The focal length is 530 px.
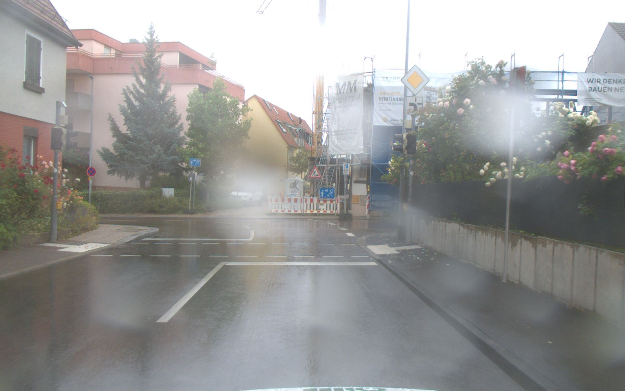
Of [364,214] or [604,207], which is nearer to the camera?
[604,207]

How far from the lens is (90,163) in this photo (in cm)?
4007

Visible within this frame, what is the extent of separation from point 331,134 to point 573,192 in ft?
85.2

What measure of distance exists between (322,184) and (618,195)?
28298 millimetres

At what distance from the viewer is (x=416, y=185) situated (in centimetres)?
1558

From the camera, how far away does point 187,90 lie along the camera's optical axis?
43.6 m

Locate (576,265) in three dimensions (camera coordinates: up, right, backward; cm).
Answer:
(-86, 319, -648)

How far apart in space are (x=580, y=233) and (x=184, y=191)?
102 ft

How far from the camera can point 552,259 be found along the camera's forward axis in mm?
7086

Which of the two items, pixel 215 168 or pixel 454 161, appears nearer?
pixel 454 161

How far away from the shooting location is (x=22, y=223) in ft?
43.6

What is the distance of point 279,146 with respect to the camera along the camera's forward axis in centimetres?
5740

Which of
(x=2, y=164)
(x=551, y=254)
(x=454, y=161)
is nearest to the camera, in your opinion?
(x=551, y=254)

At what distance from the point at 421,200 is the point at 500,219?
5.94 metres

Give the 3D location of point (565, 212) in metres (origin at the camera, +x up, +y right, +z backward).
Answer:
(-0.25, 3.29, -6.96)

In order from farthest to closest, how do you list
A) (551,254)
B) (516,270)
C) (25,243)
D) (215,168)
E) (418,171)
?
(215,168)
(418,171)
(25,243)
(516,270)
(551,254)

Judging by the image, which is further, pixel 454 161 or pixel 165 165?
pixel 165 165

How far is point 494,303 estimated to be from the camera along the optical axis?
6.79 metres

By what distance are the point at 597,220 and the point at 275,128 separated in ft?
172

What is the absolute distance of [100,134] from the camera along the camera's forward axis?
135 feet

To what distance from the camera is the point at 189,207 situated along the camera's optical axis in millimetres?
32835

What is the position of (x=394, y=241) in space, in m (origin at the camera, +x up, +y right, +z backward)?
(-1.41, 2.30, -15.82)

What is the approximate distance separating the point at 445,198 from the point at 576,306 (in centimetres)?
622
